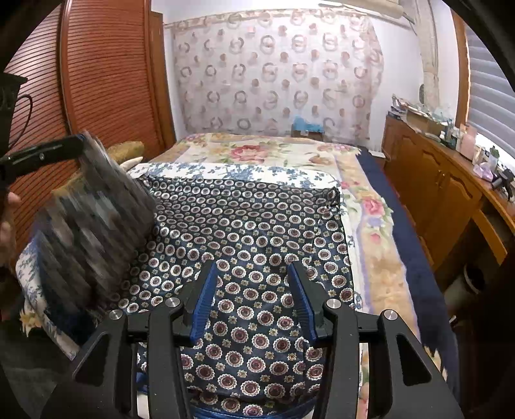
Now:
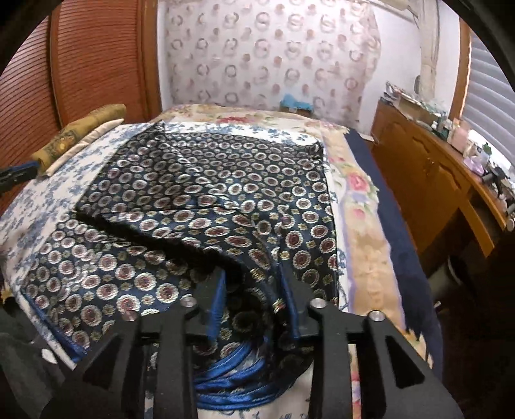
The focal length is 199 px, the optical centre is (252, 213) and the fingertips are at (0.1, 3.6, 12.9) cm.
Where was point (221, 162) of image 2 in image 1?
[246, 211]
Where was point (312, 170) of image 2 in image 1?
[331, 219]
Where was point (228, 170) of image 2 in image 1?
[253, 221]
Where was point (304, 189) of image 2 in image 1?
[324, 240]
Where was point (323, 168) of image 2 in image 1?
[340, 215]
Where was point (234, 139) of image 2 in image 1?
[256, 187]
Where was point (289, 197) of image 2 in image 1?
[311, 248]
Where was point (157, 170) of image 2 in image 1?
[183, 221]
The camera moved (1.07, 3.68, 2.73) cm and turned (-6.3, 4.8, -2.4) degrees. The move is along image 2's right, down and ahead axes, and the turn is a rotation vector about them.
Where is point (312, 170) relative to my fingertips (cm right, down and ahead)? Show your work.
Same point in image 1: (331, 219)
Lens distortion: too large to triangulate
Depth ≈ 23.5 cm
Right of the camera ≈ 7.5 cm
Down from the camera ≈ -5.4 cm
Offset = (right, down, depth) - fingertips = (7.5, -5.4, 23.5) - (0.1, 3.6, 12.9) = (7.4, -9.0, 10.6) cm
Between the fingers? no
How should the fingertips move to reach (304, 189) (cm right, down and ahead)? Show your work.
Same point in image 1: (324, 240)
Lens distortion: too large to triangulate
Depth ≈ 21.2 cm
Right of the camera ≈ 5.7 cm
Down from the camera ≈ -2.6 cm
Offset = (right, down, depth) - fingertips = (5.7, -2.6, 21.2) - (0.1, 3.6, 12.9) = (5.6, -6.2, 8.3) cm
Between the fingers? no
